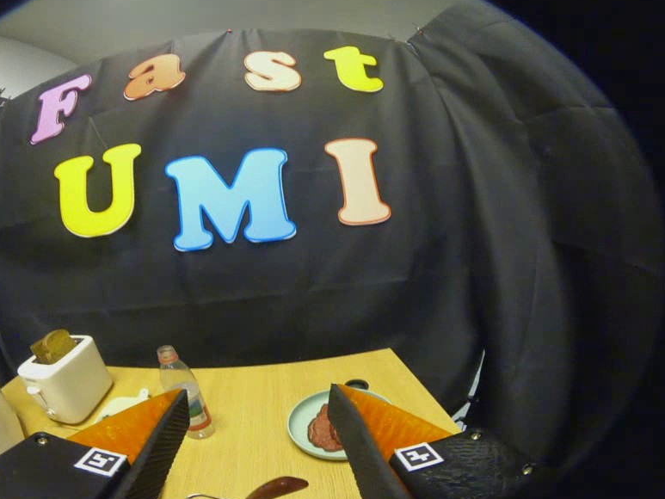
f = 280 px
### what is distance of the plate located at x=299, y=427 to the camera
(Unit: centimeters)
Roughly 38.9 centimetres.

### Does pixel x=58, y=200 or pixel x=157, y=91 sit farther from the camera?
It would be pixel x=157, y=91.

### what is distance of pixel x=153, y=190 to the camera
(Unit: centimeters)
Approximately 64.1 centimetres.

### Range to pixel x=313, y=336 (centimeters)?
The depth is 75.5 centimetres.

